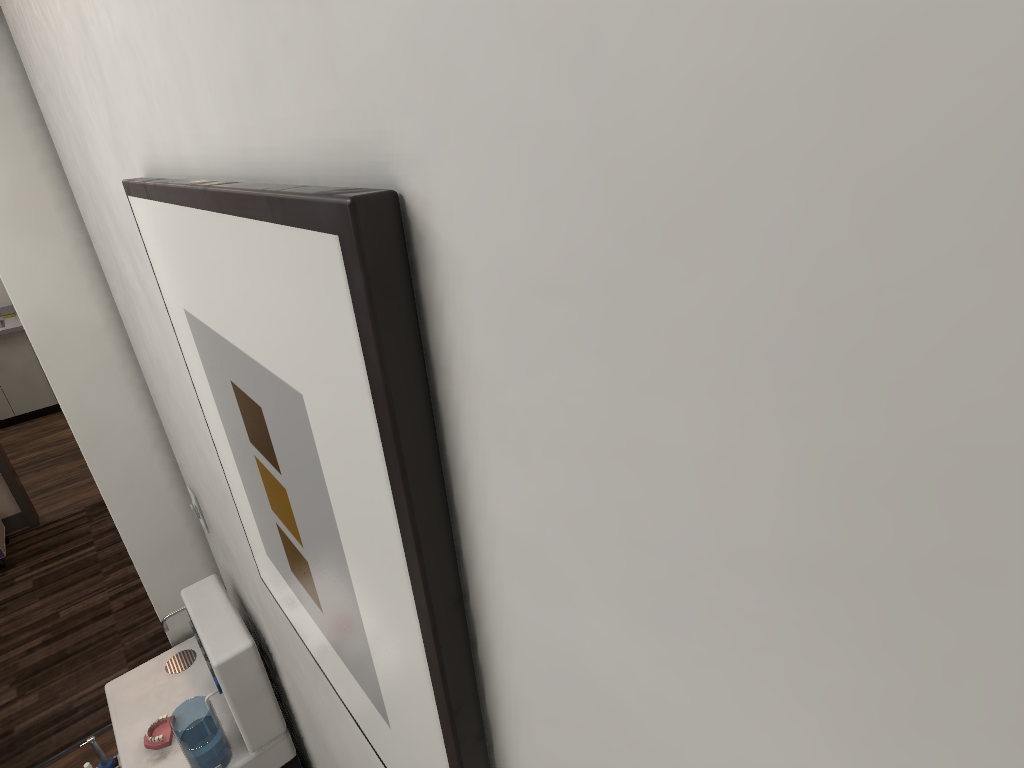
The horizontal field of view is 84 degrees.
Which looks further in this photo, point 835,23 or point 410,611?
point 410,611

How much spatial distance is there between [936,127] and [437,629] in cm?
29.0

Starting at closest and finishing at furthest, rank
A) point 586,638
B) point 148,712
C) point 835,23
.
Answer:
point 835,23 < point 586,638 < point 148,712

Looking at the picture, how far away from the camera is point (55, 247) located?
49.66 inches

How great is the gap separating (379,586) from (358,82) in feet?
0.890

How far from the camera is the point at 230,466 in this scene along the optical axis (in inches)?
25.84

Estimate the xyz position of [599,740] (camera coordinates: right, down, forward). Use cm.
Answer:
(3.8, 15.3, 24.6)

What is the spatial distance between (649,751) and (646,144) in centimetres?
21.5

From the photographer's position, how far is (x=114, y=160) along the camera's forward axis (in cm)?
70.0

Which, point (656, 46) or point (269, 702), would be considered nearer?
point (656, 46)

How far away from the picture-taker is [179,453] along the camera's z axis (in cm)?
139.7

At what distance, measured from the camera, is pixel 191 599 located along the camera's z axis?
139.6 cm

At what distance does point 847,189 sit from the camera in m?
0.104

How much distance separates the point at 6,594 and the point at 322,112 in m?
4.304

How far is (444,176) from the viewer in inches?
7.73

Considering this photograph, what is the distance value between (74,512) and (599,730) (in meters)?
4.865

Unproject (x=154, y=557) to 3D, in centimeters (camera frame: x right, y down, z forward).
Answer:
(-98.3, 47.7, 157.3)

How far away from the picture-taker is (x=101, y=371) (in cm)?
137.8

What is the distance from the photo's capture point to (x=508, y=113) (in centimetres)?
16.3

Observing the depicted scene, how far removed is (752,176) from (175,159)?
0.502 meters

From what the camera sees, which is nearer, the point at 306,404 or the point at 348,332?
the point at 348,332

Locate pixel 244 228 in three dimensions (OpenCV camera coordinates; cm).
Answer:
(-14.7, -8.5, 31.5)

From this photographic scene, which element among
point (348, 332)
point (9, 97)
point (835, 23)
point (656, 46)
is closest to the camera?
point (835, 23)
